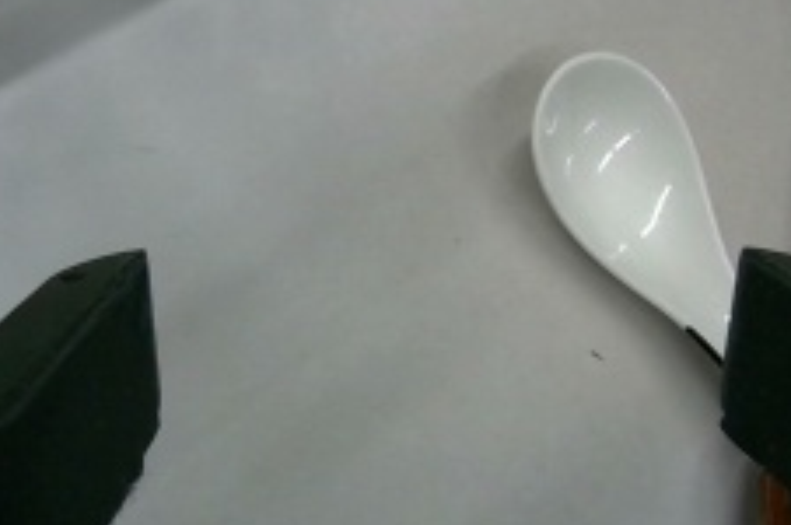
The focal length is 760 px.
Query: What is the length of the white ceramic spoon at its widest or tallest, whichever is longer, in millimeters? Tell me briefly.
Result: Measured end to end, the white ceramic spoon is approximately 64 mm.
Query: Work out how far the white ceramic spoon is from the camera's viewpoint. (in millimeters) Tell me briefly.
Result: The white ceramic spoon sits 181 mm from the camera.
